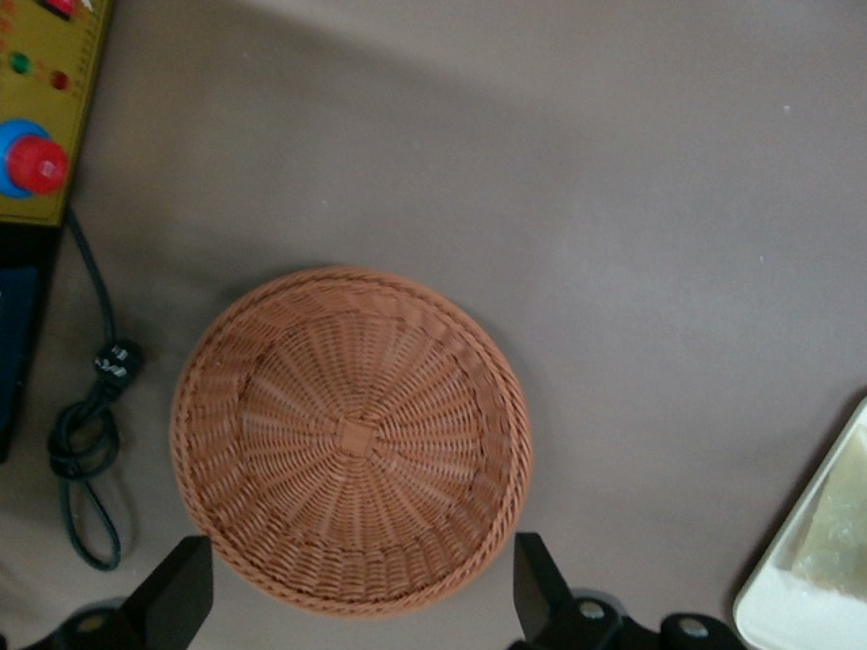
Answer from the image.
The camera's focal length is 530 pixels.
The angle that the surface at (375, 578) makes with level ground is 37°.
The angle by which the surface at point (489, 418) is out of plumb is 35°.
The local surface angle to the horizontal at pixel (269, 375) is 5°.
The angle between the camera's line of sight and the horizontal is 83°.
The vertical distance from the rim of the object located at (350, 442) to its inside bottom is 1.5 inches.
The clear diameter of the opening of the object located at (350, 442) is 10.8 inches.
